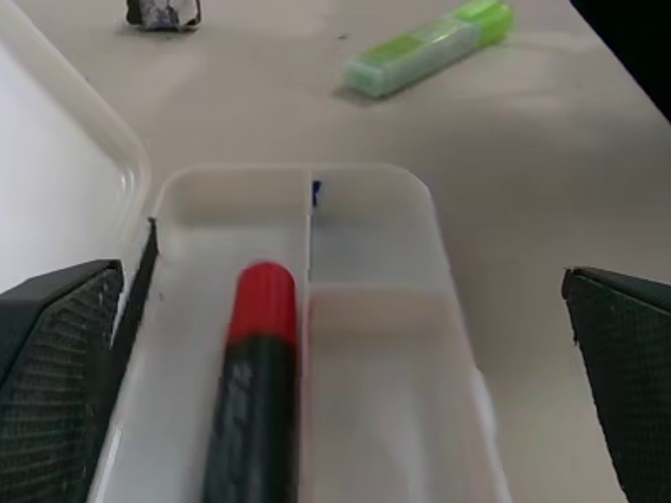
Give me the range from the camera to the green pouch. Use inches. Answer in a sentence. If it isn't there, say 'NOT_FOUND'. NOT_FOUND
Is there a pale-green highlighter in view? Answer yes or no. yes
Tell me how far into the scene the point at (221, 465) sits, measured from the camera. Use inches. Tell me briefly. 4.8 inches or so.
